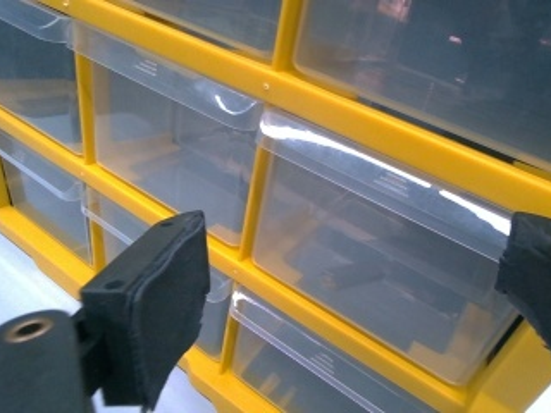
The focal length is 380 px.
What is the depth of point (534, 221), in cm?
8.6
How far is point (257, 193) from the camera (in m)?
0.17
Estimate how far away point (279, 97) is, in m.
0.14
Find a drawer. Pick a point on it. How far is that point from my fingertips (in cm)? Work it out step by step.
Where the fingertips would meet: pixel (352, 228), depth ≈ 11.2 cm
Drawer: pixel (383, 241), depth ≈ 14.6 cm
Ahead = object depth − fingertip depth = 14.6 − 11.2 = 3.4 cm
Right of the fingertips ≈ 1.4 cm
Down from the fingertips ≈ 0.7 cm
Total distance = √(ahead² + right² + down²) = √(3.4² + 1.4² + 0.7²) = 3.7 cm
